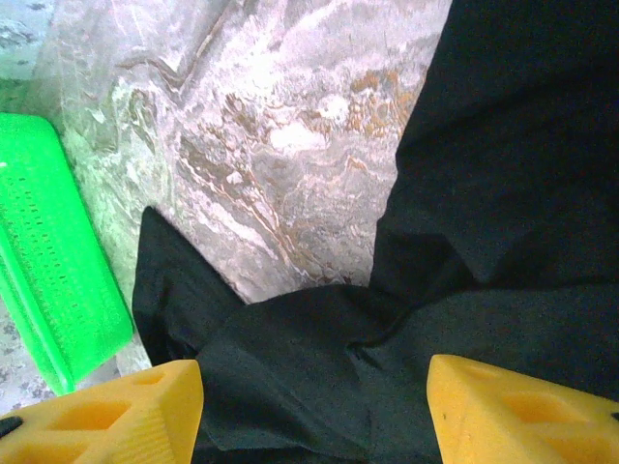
- distance camera the spot at column 399, row 443
I need it in inches. No need to be exact. Just the number.
= 7
- Estimate how far from the lens the spot at column 106, row 250 is. I need it in inches. No need to be exact. Just the number.
= 19
- Quick one: depth of the spot at column 116, row 17, in inches? No need to be exact. Just the number.
= 11
- distance the spot at column 402, row 168 and the spot at column 399, row 443
I need it in inches. No need to be exact. Just the number.
= 5
